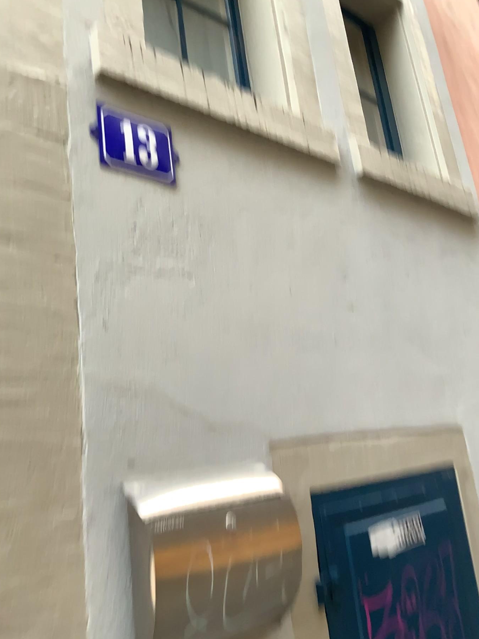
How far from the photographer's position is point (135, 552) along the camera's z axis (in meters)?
1.09

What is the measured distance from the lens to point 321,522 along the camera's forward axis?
1447 mm

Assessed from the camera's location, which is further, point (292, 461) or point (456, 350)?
point (456, 350)

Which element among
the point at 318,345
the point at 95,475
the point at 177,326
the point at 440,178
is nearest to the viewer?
the point at 95,475

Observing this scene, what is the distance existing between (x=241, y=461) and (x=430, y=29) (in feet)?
8.57

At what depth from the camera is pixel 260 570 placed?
1.14 metres

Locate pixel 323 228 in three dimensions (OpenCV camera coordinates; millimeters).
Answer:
(265, -286, 1783)

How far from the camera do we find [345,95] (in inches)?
82.9

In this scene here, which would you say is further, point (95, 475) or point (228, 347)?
point (228, 347)

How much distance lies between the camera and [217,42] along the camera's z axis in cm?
203

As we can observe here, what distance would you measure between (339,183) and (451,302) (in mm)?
705

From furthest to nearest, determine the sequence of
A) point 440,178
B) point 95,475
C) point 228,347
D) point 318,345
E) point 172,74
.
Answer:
point 440,178
point 318,345
point 172,74
point 228,347
point 95,475

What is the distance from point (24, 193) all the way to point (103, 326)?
1.01ft

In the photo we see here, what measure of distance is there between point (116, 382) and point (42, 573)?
36 centimetres

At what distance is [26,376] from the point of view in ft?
3.42

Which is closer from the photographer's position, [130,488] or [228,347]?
[130,488]

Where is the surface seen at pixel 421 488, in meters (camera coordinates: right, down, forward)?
(0.57, 0.53, 1.78)

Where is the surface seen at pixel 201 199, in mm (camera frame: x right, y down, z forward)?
(-97, -309, 1458)

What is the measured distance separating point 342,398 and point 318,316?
246 mm

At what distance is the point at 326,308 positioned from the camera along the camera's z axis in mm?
1689

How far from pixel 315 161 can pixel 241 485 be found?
3.57 feet

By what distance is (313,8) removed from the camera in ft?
7.02

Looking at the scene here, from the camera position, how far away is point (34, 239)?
113 centimetres
